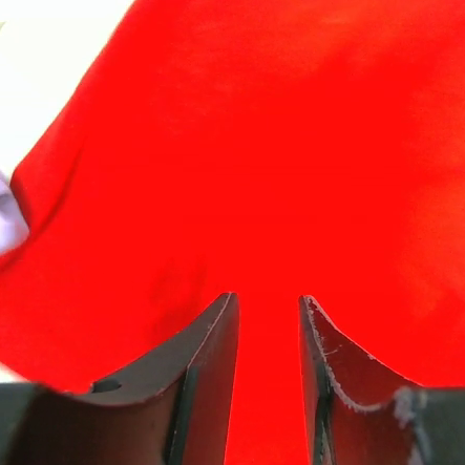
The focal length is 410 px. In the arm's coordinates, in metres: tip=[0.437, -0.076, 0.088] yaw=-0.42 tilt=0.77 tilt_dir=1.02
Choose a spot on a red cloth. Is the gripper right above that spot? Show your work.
Red cloth: pixel (392, 150)
Where the gripper would land: (256, 274)
Offset right in the image ~ 0.069 m
Offset up in the image ~ 0.064 m
Image right, in the arm's axes = (cos(yaw), sin(yaw)) = (cos(-0.42), sin(-0.42)) = (0.913, -0.408)
Image up, in the arm's axes = (-sin(yaw), cos(yaw)) = (0.408, 0.913)
Move = offset right * image right + offset up * image up = 0.069 * (0.913, -0.408) + 0.064 * (0.408, 0.913) = (0.089, 0.030) m
New position = tip + move = (0.437, -0.076) + (0.089, 0.030) = (0.526, -0.046) m
Length of the move = sqrt(0.089**2 + 0.030**2) = 0.094 m
Lined up (within 0.02 m)? 0.094 >= 0.02, so no
